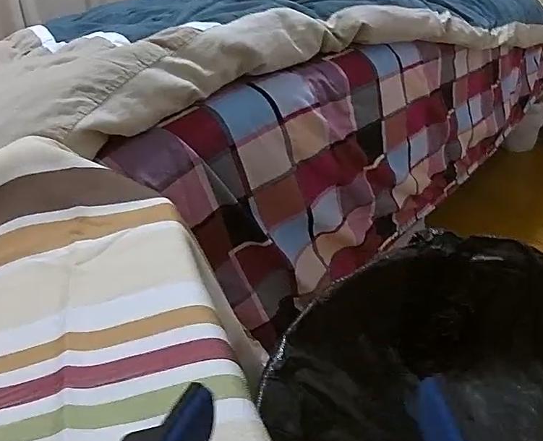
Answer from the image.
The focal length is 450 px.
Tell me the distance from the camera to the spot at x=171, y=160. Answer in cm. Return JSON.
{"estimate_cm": 41.1}
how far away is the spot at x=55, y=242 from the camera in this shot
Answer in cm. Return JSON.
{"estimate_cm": 24.4}
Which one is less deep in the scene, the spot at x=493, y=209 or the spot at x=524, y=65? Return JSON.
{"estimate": "spot at x=524, y=65"}
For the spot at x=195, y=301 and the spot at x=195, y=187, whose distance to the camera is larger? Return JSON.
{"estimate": "spot at x=195, y=187"}
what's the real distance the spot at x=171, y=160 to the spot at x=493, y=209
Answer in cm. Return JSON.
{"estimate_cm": 112.2}
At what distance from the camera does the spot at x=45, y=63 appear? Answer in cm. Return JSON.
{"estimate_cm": 47.6}
